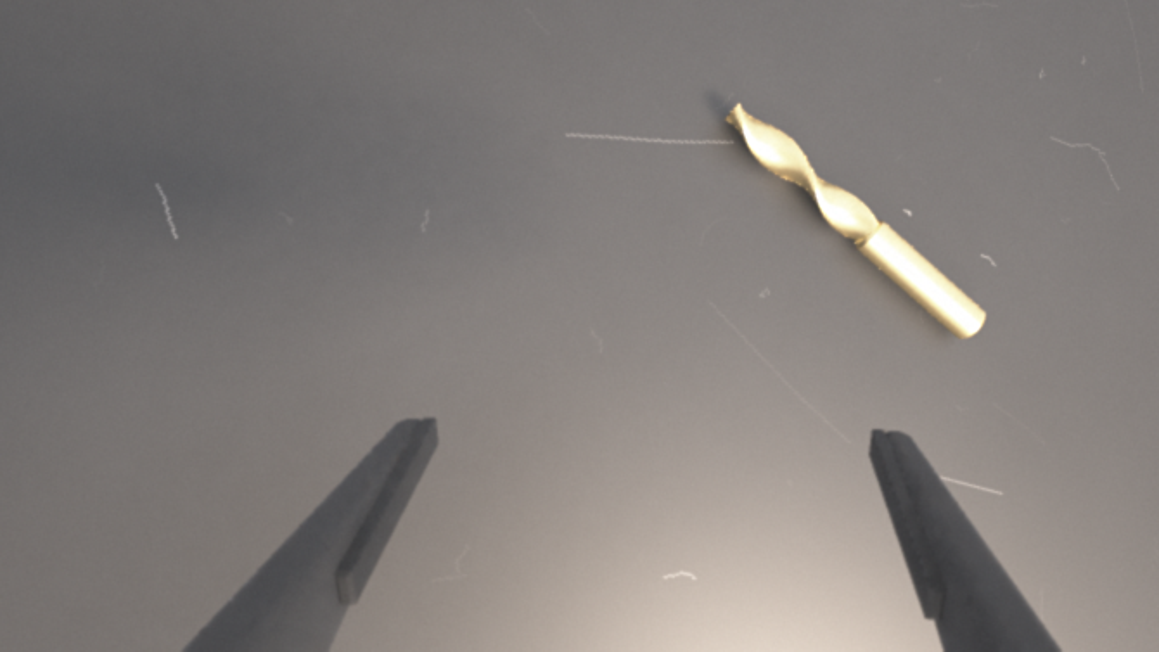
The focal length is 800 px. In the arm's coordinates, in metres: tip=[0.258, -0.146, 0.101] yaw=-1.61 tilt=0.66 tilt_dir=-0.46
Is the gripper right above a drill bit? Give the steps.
Drill bit: at (864, 229)
Where the gripper would land if lowered vertically: (573, 432)
Error right in the picture ≈ 0.069 m
Error up in the picture ≈ 0.051 m
Picture right, in the arm's axes = (cos(yaw), sin(yaw)) = (cos(-1.61), sin(-1.61)) = (-0.039, -0.999)
Picture up, in the arm's axes = (-sin(yaw), cos(yaw)) = (0.999, -0.039)
Move = error right · picture right + error up · picture up = 0.069 · (-0.039, -0.999) + 0.051 · (0.999, -0.039) = (0.048, -0.071) m
Goal = tip + move = (0.258, -0.146) + (0.048, -0.071) = (0.306, -0.217) m
Length of the move = √(0.048² + (-0.071)²) = 0.086 m
Lined up (within 0.02 m)? 0.086 ≥ 0.02, so no
